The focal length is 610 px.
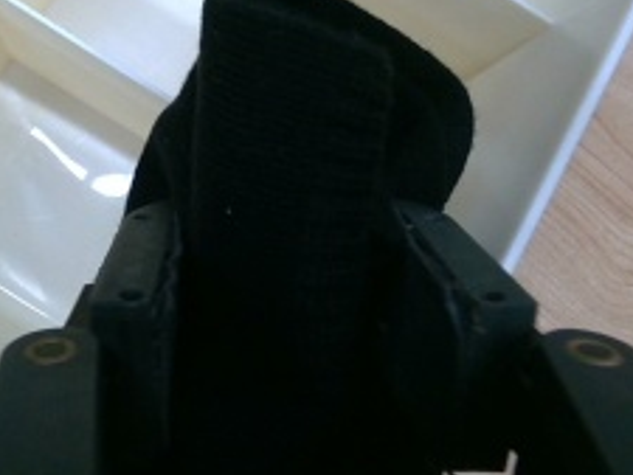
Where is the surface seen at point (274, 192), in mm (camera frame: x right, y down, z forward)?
(-5, -6, 75)

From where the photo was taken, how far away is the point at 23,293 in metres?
0.155

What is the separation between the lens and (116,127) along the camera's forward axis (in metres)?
0.163

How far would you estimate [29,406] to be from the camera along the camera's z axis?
0.056 meters

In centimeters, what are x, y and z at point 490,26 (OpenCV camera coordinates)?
(4.2, -5.2, 15.4)

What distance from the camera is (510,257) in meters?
0.104

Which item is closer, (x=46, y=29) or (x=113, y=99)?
(x=46, y=29)

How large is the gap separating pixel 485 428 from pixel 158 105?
0.089m

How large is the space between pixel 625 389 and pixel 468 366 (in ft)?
0.049

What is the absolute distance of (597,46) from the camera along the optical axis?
0.120m

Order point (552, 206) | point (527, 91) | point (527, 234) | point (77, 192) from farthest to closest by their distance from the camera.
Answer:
point (552, 206)
point (77, 192)
point (527, 91)
point (527, 234)

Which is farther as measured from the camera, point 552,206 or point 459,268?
point 552,206

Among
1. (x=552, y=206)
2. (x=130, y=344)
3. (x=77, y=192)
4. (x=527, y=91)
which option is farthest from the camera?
(x=552, y=206)

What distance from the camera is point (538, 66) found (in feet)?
0.463

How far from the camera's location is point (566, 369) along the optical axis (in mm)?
68

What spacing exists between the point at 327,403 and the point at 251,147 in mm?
36

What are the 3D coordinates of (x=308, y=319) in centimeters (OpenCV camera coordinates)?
(-0.1, 1.0, 7.9)

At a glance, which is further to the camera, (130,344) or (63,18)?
(63,18)

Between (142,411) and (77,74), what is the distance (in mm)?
98

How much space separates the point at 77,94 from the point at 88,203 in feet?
0.098

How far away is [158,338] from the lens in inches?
2.70

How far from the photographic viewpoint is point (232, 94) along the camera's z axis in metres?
0.073

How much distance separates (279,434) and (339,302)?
0.064ft
